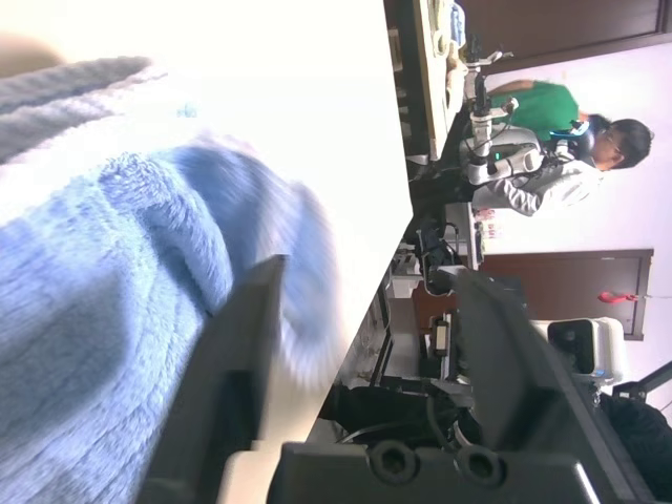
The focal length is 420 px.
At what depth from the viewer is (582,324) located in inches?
13.21

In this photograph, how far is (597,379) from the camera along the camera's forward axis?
320 millimetres

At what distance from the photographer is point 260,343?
8.5 centimetres

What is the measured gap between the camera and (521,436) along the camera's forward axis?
0.291 feet

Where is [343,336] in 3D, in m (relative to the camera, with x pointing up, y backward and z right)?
(-0.080, -0.409, 0.008)

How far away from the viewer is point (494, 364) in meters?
0.100

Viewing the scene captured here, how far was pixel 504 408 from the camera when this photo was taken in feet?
0.301

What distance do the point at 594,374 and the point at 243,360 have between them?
1.086 ft

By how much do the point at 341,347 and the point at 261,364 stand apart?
1.072 ft

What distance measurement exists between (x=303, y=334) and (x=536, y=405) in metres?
0.250

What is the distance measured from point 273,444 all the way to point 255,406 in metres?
0.213

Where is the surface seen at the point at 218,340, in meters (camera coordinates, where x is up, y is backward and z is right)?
(-0.018, -0.086, -0.024)

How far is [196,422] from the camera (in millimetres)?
69

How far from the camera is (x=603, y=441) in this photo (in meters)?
0.070

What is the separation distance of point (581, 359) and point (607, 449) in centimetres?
30.3

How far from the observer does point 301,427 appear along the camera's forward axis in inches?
12.47

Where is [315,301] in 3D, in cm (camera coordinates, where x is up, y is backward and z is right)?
(-3.9, -34.6, -1.7)

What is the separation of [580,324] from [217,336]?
0.338 metres

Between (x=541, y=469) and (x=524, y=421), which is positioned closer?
(x=541, y=469)
